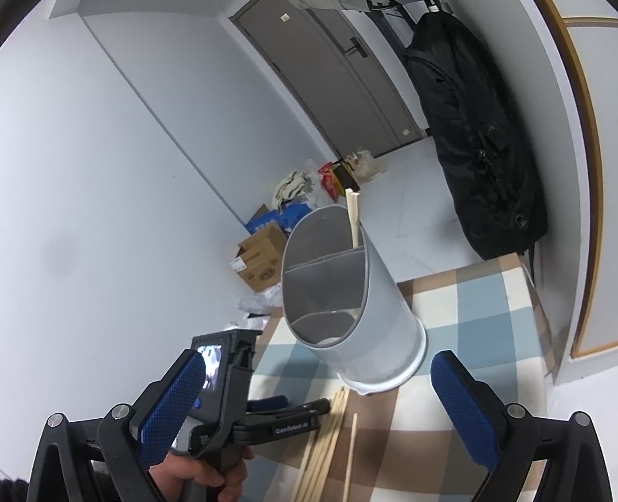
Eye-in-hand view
quick check: point (188, 325) or point (415, 487) closer to cam?
a) point (188, 325) b) point (415, 487)
Answer:
b
How much distance separates the camera from point (316, 270)?
a) 0.13 metres b) 0.27 metres
Answer:
b
From the camera, how far is point (449, 456)?
a) 0.09 metres b) 0.16 metres c) 0.02 metres d) 0.05 metres
Answer:
b
whats closer to the camera point (502, 111) or point (187, 184)
a) point (502, 111) b) point (187, 184)
Answer:
a
Give me the range from the camera to point (480, 96).
a) 0.27 metres b) 0.16 metres
Answer:
a
Please estimate how far point (188, 325) lies from point (415, 487).
a) 1.10 metres b) 4.13 metres c) 2.13 metres d) 0.57 metres
Answer:
a
